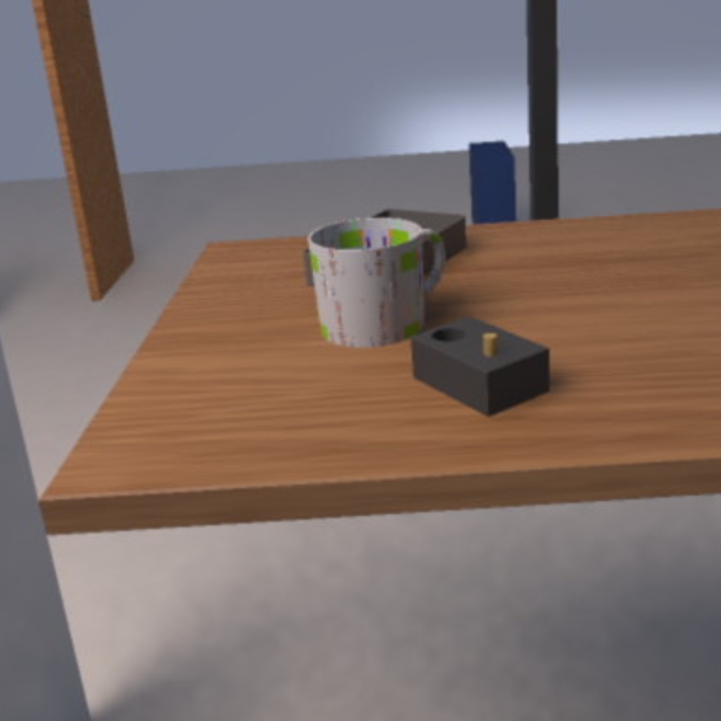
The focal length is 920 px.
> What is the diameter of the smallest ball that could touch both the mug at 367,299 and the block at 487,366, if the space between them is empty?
6.4 centimetres
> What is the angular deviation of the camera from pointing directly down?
66 deg
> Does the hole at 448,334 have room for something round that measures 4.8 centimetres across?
no
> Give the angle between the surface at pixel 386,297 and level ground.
88 deg
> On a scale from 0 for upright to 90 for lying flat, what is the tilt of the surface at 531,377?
0 deg
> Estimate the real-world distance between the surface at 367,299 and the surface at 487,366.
15.6 centimetres
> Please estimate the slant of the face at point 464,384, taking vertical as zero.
0 deg
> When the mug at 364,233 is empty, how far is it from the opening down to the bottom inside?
8.5 centimetres
